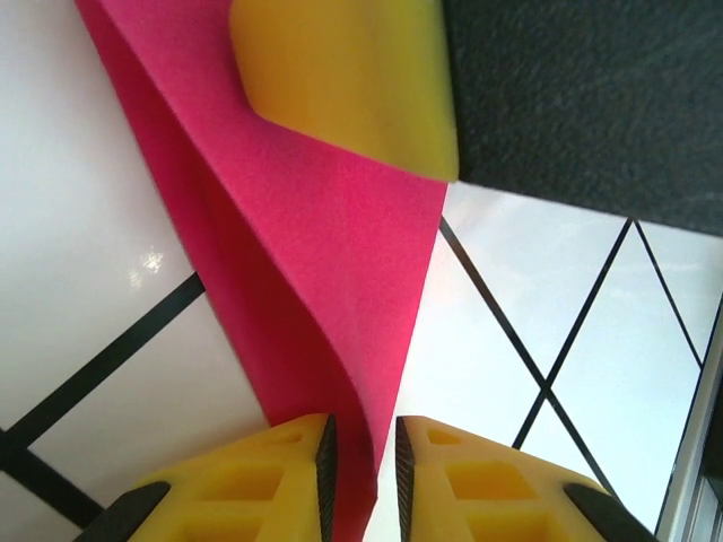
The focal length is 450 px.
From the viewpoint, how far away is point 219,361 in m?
0.087

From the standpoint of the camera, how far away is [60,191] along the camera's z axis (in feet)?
0.241

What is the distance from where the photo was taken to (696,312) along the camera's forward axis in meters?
0.233

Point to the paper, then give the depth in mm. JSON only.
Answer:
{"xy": [329, 260], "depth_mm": 94}

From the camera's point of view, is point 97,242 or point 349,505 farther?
point 349,505

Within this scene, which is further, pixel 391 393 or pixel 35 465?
pixel 391 393

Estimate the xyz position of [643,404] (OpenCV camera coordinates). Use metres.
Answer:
(0.121, 0.056, 0.189)

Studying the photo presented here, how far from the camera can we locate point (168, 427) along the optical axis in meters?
0.080

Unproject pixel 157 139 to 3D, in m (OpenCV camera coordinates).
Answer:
(-0.036, -0.024, 0.079)

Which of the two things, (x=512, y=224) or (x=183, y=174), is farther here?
(x=512, y=224)

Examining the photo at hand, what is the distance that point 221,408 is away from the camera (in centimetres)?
8.6

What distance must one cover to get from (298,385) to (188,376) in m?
0.022

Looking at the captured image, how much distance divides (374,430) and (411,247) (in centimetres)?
4.5

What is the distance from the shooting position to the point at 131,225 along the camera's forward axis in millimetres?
80

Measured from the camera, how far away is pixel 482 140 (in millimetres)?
42

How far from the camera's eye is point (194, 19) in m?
0.074

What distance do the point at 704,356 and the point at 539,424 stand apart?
153mm

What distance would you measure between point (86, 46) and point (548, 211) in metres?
0.141
